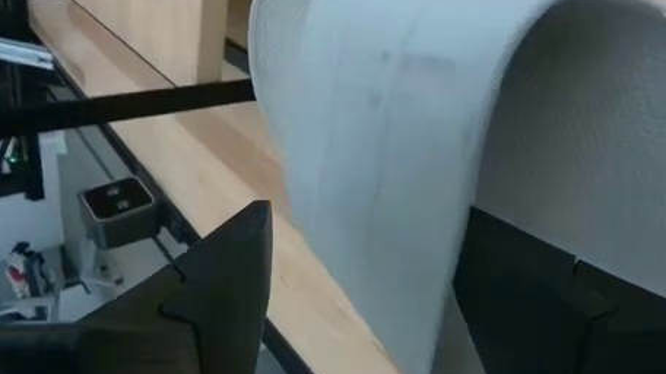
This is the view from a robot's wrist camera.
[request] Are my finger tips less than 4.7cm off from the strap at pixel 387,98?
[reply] yes
